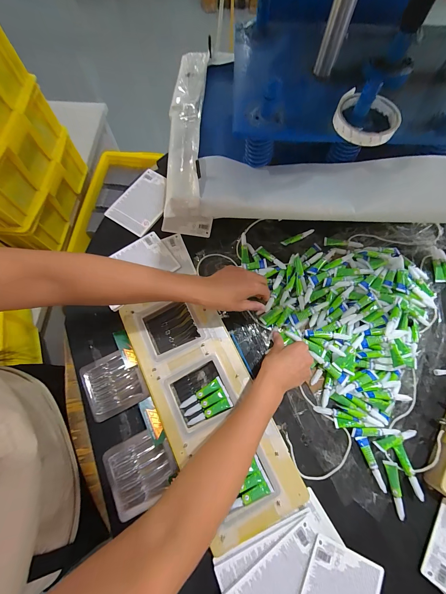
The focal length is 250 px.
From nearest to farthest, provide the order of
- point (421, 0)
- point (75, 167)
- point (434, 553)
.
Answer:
point (421, 0) → point (434, 553) → point (75, 167)

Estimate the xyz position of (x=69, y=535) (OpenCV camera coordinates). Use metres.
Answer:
(-0.219, 0.342, 0.351)

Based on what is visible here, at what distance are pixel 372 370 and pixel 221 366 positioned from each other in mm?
282

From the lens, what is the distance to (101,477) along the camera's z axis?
409mm

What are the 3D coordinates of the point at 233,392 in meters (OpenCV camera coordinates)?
(0.019, 0.167, 0.428)

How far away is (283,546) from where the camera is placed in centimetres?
37.6

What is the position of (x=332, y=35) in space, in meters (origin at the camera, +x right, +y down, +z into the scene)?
(0.160, -0.382, 0.359)

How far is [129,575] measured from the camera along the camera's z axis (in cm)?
20.7

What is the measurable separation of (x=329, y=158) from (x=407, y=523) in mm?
620

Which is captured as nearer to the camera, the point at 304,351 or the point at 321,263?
the point at 304,351

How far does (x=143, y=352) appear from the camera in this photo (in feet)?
1.479

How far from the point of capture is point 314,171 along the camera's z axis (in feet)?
1.342

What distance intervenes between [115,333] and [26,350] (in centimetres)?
35.7

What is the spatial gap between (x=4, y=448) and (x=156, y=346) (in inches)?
10.01

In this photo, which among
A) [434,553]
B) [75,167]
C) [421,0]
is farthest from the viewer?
[75,167]

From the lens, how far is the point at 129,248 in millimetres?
554

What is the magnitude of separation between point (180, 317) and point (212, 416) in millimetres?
187

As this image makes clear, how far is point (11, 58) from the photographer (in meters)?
0.564

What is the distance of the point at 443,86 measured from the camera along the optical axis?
0.399 metres

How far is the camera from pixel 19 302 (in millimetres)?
304

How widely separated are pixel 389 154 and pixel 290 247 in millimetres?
233

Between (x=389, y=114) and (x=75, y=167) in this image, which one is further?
(x=75, y=167)

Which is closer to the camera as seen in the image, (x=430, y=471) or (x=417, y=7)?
(x=417, y=7)
